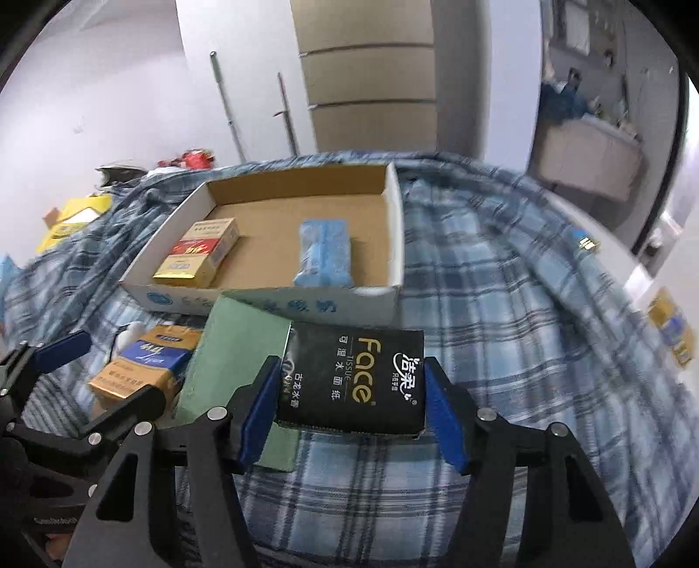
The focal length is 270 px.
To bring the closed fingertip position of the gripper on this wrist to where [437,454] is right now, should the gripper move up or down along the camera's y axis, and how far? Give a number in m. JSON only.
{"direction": "down", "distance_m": 0.053}

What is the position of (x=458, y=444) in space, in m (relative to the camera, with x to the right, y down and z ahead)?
(0.032, 0.045, 0.065)

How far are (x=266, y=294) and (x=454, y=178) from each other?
9.91 inches

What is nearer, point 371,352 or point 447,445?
point 447,445

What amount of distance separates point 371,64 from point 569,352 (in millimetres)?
1101

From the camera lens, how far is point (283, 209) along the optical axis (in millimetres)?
295

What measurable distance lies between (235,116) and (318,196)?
1.657 meters

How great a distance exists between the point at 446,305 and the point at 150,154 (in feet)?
11.071

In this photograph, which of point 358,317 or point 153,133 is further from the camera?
point 153,133

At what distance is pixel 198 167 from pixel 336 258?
3.112 m

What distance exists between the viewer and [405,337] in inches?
4.60

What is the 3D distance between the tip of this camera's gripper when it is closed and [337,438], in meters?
0.047

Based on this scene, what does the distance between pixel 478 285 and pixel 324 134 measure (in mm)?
1082

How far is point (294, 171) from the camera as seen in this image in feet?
0.932

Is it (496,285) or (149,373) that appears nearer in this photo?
(149,373)

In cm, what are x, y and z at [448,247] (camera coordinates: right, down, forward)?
(9.0, -3.9, 22.8)

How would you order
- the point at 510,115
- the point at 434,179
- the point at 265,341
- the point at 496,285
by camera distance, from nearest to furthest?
the point at 265,341, the point at 496,285, the point at 434,179, the point at 510,115

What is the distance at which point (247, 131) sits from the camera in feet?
4.797

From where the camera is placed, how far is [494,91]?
30.27 inches

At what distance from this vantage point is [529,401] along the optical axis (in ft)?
0.424

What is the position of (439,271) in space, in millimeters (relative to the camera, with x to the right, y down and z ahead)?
(74, -17, 211)

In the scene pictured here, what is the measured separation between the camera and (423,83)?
0.782 meters

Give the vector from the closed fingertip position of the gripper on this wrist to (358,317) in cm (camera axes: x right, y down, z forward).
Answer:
(0.5, -2.0, 4.5)

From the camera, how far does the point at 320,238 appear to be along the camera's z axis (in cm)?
20.8

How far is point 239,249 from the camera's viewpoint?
0.833 ft

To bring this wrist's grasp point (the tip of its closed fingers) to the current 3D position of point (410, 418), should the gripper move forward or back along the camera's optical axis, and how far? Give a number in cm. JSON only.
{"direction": "back", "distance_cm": 3.3}

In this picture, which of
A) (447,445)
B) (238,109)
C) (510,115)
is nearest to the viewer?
(447,445)
